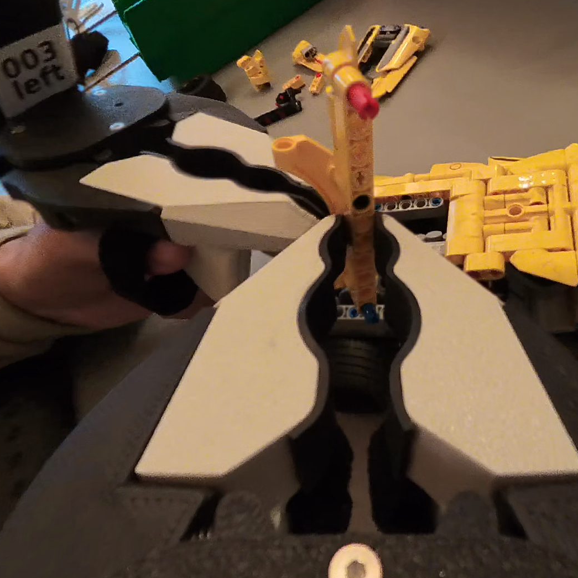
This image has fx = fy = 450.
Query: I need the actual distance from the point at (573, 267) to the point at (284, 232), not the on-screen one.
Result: about 10.0cm
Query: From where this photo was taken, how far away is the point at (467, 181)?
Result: about 18.4cm
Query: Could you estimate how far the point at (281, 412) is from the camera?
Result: about 7.5cm
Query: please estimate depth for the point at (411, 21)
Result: about 41.6cm
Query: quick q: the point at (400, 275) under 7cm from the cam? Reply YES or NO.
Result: NO
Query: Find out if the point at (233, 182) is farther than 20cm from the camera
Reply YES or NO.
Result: NO
